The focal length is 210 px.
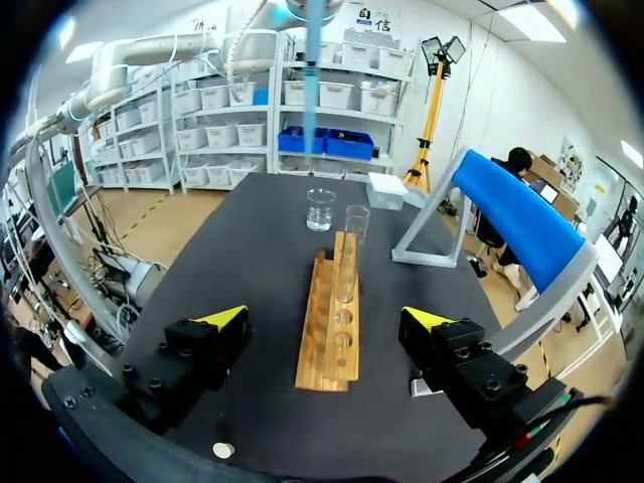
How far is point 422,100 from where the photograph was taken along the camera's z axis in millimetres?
1803

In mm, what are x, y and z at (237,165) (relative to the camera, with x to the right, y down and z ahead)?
(-919, -721, 2000)

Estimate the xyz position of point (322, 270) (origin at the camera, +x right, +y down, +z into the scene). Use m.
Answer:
(-0.007, 0.064, 0.384)

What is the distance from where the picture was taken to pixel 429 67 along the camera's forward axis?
141.7 centimetres

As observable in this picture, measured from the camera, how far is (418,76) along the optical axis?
1.636 metres

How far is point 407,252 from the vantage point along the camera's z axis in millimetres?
446

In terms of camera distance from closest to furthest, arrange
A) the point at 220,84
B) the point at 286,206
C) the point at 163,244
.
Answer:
the point at 286,206, the point at 163,244, the point at 220,84

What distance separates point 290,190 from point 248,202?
5.72 inches

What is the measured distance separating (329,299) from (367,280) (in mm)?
98

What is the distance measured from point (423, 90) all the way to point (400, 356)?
2456 millimetres

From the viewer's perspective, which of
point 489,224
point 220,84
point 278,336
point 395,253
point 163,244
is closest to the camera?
point 278,336

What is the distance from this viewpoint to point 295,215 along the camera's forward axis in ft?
1.804

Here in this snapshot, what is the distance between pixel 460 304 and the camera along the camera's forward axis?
347 millimetres

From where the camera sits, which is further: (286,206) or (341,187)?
(341,187)

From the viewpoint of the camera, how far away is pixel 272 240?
458 mm

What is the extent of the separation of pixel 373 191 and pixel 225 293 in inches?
18.38

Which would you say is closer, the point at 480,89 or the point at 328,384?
the point at 328,384

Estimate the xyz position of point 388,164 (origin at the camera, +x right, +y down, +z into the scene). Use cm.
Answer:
(58.8, -65.9, 186.3)

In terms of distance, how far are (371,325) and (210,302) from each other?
272mm

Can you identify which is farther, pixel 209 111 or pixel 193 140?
pixel 193 140

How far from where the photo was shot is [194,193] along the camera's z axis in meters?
2.132

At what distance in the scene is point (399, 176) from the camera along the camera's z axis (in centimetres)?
236.7

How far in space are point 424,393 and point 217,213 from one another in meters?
0.599
